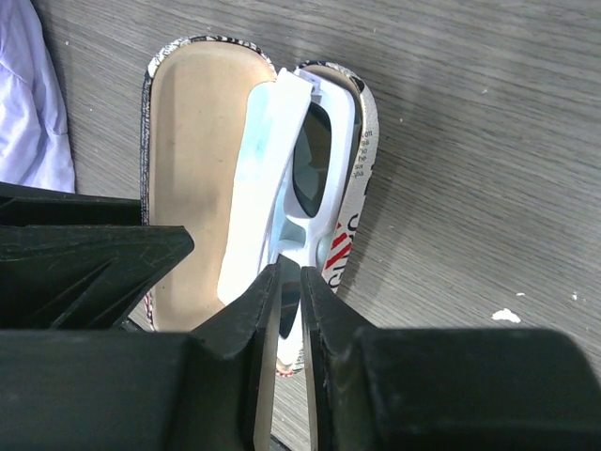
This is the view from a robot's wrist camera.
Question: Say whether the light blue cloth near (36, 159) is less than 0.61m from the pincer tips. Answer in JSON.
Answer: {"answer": true}

